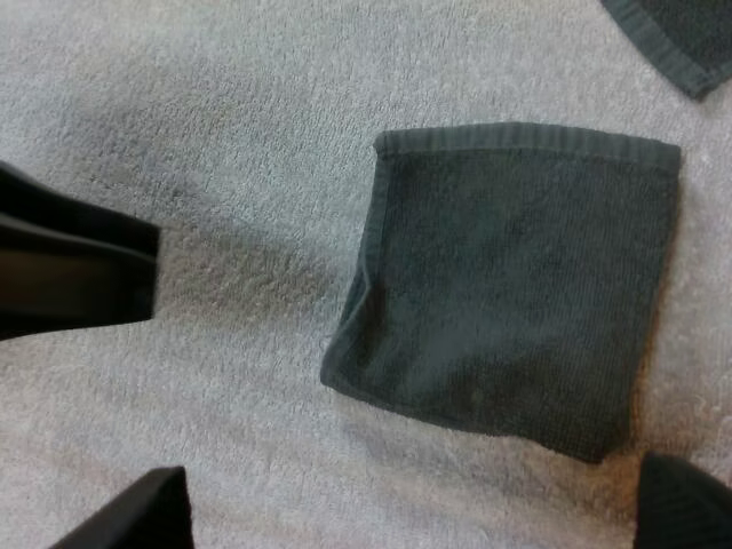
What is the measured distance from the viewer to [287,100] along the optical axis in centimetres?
41.8

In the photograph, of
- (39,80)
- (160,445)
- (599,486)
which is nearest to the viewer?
(599,486)

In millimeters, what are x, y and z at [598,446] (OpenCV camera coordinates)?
(102, 73, 317)

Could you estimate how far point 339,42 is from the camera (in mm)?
414

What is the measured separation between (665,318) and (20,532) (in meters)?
0.385

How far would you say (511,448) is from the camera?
1.089 ft

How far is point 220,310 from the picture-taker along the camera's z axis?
0.405m

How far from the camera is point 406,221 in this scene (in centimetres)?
35.8

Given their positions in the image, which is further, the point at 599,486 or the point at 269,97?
the point at 269,97

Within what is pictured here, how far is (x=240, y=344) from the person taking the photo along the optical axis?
0.395 metres

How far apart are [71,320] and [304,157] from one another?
0.641ft

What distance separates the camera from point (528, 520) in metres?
0.323

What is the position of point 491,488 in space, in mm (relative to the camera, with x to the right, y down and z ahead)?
(55, 97, 332)

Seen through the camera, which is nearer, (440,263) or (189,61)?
(440,263)

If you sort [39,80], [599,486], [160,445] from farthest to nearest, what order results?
[39,80] > [160,445] > [599,486]

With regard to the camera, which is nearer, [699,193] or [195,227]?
[699,193]

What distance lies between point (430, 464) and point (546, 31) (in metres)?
0.233

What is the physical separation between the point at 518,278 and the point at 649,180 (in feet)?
0.242

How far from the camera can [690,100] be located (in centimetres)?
33.7

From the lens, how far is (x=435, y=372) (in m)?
0.345

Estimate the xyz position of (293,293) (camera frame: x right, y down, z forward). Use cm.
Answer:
(-4.5, 0.4, 39.1)

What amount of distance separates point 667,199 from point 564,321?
72mm

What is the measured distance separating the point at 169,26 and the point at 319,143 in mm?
148
